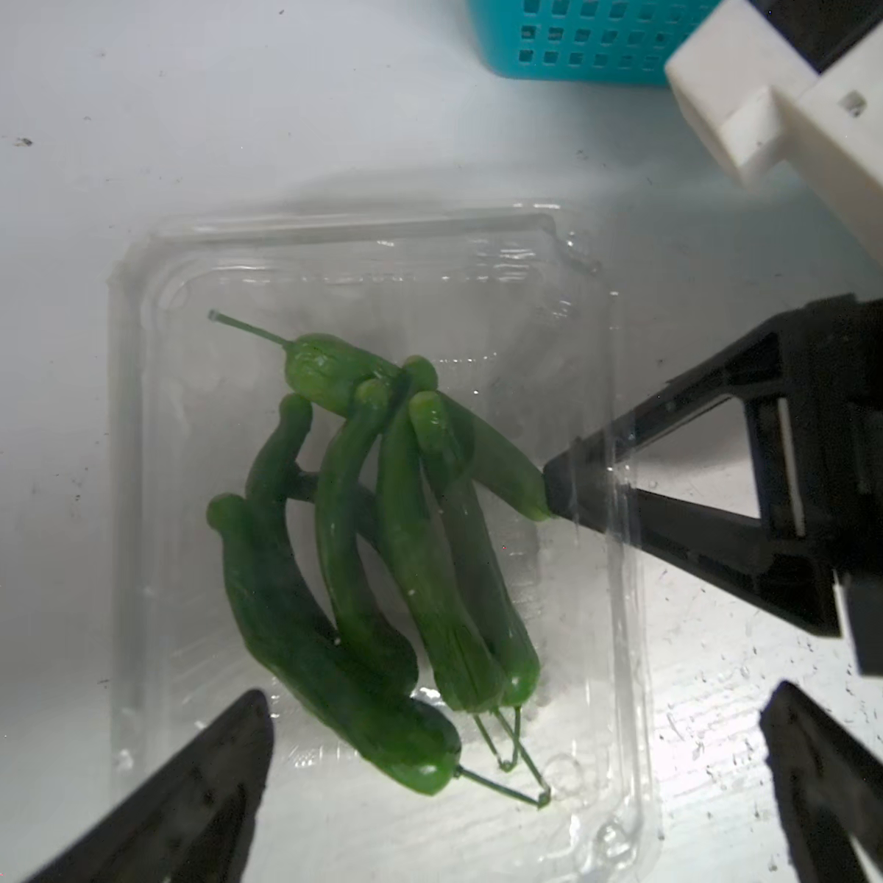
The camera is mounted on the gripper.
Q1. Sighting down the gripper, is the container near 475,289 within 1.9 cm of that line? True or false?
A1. False.

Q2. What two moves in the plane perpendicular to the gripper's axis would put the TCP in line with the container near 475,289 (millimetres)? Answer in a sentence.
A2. The alignment correction needed for the container near 475,289 in the gripper's own frame is 14 mm left and 45 mm up.

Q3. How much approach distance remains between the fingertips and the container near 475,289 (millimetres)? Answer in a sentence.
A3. The remaining forward travel before the fingers are even with the container near 475,289 is 147 mm.

